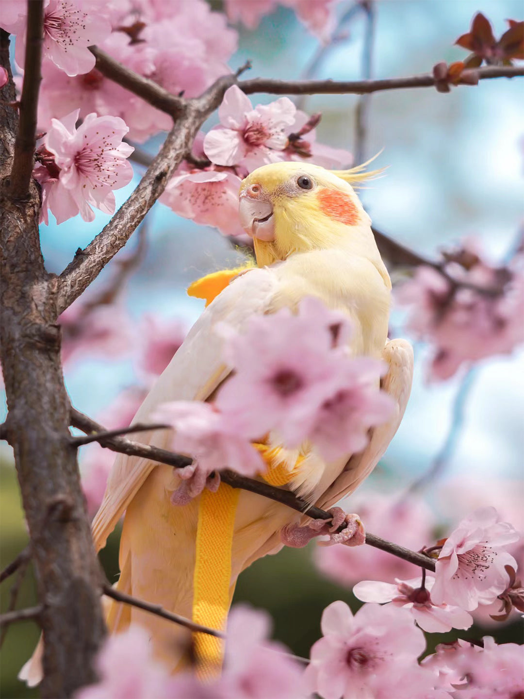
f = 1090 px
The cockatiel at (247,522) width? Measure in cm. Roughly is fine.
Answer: 9 cm
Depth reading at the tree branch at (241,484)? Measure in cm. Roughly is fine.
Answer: 38 cm
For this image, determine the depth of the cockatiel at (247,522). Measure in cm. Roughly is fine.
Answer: 43 cm
